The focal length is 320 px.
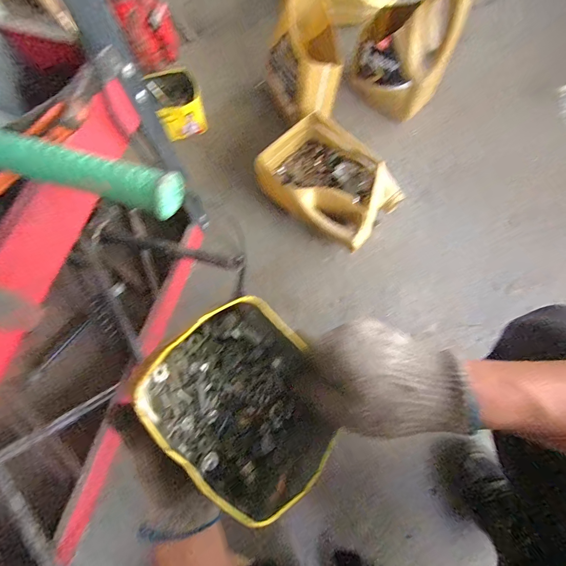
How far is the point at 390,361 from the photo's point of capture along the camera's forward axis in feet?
0.731

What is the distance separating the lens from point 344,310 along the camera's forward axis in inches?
27.33

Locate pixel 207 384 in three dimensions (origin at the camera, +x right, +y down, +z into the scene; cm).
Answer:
(-6.9, 9.2, 28.6)

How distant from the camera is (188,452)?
27.3 cm

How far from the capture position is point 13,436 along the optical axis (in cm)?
48.5

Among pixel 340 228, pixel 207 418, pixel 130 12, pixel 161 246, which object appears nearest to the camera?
pixel 207 418

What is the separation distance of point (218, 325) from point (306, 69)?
25.28 inches

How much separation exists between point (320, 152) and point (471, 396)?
691 mm

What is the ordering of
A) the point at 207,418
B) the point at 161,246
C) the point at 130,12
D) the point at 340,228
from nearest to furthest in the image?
the point at 207,418, the point at 161,246, the point at 340,228, the point at 130,12

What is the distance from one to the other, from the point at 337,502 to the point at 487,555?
0.254m

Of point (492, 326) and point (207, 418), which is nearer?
point (207, 418)

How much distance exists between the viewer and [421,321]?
2.206 feet

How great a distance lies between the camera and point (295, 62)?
26.76 inches

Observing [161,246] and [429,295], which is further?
[429,295]

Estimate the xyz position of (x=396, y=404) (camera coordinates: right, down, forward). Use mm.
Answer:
(77, 82, 213)

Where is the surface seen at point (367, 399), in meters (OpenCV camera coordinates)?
(0.058, 0.079, 0.216)

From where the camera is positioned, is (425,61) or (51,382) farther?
(425,61)

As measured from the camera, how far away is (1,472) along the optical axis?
45.4 cm

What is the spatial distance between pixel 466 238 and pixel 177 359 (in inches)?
27.57

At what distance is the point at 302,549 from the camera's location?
542mm

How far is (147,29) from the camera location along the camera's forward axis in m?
0.800

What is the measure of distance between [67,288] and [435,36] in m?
0.924

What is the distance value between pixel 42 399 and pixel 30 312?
153 millimetres
